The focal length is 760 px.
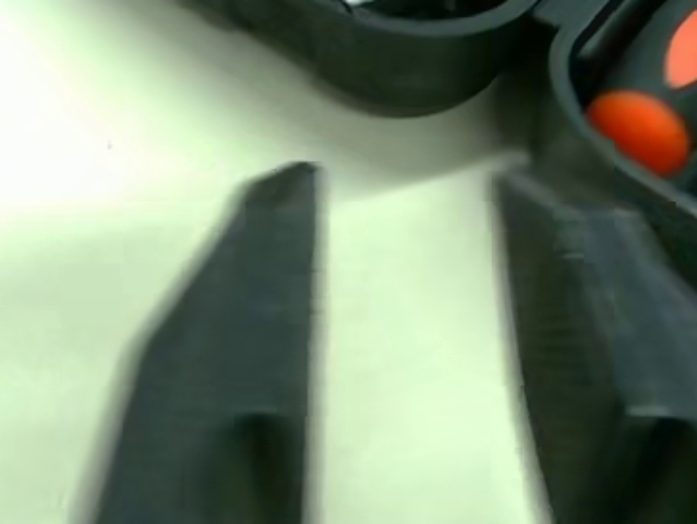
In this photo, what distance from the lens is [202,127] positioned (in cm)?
17.1

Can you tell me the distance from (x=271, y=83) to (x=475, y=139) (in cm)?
5.1

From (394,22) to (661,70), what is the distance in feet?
0.194

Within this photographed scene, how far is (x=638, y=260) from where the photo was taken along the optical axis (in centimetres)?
6.9

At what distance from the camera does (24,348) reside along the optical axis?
138 mm

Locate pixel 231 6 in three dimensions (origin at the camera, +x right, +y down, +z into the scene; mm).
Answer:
(-30, -65, 190)

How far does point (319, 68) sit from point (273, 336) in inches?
5.03

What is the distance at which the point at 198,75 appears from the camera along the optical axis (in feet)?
0.594

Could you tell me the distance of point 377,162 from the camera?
16.6 cm

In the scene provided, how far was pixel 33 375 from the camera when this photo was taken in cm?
13.4

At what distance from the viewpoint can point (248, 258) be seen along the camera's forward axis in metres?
0.073

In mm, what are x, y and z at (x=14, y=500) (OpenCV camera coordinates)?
(-52, 37, 121)

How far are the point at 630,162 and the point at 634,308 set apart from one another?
0.295 ft

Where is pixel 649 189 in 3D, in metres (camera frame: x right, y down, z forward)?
(0.058, -0.014, 0.142)

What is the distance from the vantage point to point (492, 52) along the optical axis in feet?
0.560

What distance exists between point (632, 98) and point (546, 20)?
28 millimetres

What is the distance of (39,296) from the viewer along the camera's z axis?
144 millimetres

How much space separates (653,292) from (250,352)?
36 mm
